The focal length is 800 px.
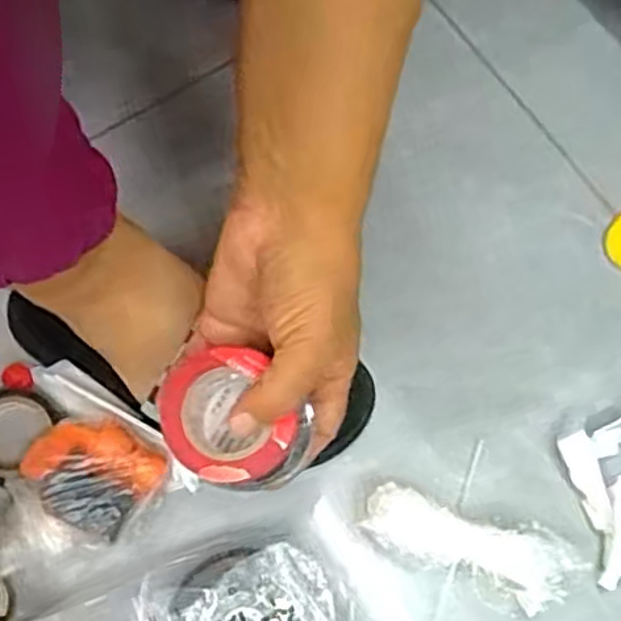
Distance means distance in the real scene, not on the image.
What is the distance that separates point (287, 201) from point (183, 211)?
26.7 cm

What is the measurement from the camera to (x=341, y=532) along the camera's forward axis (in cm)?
54.1

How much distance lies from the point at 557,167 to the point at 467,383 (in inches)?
8.09

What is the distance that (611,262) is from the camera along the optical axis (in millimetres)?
641

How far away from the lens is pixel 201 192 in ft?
2.043

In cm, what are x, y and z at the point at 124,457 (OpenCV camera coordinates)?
(-11.8, 9.4, 49.7)

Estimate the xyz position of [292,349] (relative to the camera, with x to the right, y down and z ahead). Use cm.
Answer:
(-0.8, 1.9, 35.5)

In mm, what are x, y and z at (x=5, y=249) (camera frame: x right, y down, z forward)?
(-124, -23, 332)

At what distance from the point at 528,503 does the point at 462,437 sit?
6.4 centimetres

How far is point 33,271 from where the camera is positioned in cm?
34.8

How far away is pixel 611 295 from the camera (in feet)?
2.070

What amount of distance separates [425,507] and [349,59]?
27.6 cm

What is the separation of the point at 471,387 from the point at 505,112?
0.791 ft

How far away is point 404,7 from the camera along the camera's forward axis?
35.3 cm

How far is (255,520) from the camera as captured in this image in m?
0.543

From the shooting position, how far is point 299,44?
35.3 centimetres

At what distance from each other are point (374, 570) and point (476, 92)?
393mm

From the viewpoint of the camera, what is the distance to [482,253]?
63.5 centimetres
